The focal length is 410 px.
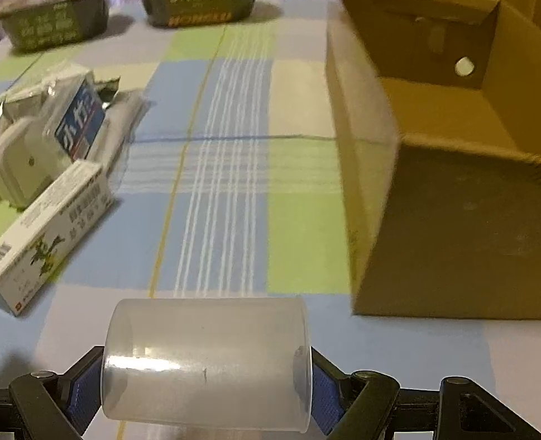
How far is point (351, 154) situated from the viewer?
0.291 meters

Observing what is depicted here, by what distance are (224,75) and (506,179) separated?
383mm

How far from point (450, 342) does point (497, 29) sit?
15.13 inches

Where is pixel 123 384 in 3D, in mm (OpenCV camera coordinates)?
(-43, 49, 113)

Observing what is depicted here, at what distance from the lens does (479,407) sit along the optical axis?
0.077m

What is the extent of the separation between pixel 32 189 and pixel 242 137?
7.85 inches

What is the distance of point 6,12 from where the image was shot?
0.500 meters

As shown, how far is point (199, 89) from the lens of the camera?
458 mm

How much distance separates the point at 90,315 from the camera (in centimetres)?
25.1

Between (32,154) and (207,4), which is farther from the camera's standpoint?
(207,4)

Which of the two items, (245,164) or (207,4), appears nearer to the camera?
(245,164)

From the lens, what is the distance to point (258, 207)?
32.6cm

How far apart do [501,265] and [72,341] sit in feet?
0.871

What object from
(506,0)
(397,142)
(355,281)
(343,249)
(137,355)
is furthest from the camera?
(506,0)

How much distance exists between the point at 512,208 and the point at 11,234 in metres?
0.305

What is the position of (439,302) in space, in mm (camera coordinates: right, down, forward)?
(107, 49, 244)

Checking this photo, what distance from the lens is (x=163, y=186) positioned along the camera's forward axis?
13.49 inches

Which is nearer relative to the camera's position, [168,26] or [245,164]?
[245,164]

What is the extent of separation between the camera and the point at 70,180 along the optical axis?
0.942ft

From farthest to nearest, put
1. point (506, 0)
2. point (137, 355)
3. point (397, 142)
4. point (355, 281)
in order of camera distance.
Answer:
point (506, 0) > point (355, 281) > point (397, 142) > point (137, 355)

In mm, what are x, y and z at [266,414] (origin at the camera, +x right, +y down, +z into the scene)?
(0, 57, 115)

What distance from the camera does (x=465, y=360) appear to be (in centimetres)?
23.6

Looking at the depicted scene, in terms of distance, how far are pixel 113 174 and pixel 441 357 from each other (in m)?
0.301
